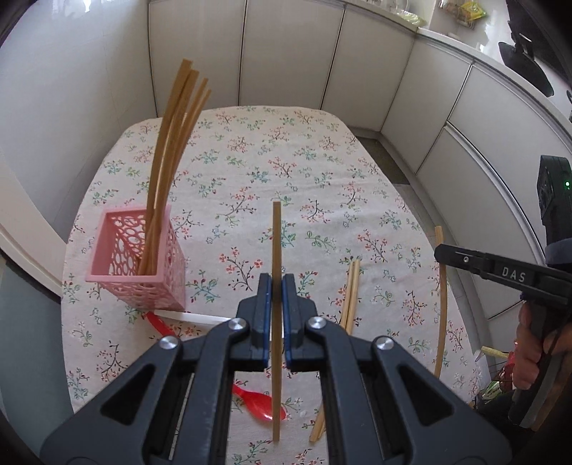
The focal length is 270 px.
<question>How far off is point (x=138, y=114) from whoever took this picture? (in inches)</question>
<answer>Roughly 25.3 inches.</answer>
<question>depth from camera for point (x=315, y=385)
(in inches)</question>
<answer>7.5 inches.</answer>
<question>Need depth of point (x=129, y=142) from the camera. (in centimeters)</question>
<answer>That's 38.9 centimeters.</answer>
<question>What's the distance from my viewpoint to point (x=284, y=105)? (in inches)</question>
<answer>I'd estimate 35.9 inches.</answer>
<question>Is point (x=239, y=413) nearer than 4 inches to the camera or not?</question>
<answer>nope</answer>
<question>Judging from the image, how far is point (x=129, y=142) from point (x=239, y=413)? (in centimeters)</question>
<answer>Straight line: 52.7 centimeters.</answer>
